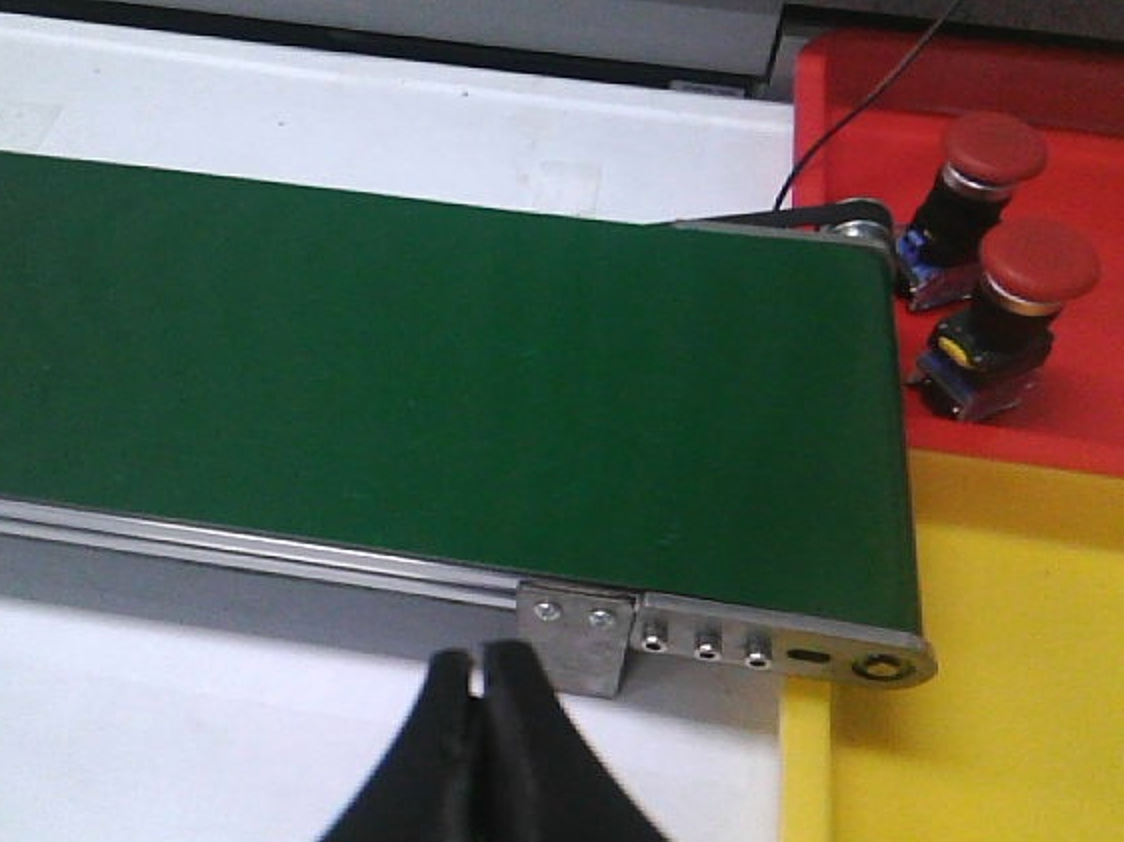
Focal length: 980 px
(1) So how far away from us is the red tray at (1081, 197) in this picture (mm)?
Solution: 468mm, roughly.
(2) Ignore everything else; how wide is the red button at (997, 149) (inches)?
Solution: The red button at (997, 149): about 1.4in.
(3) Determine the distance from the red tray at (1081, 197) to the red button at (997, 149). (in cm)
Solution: 13.1cm or so.
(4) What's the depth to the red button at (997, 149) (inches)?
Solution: Approximately 14.7in.
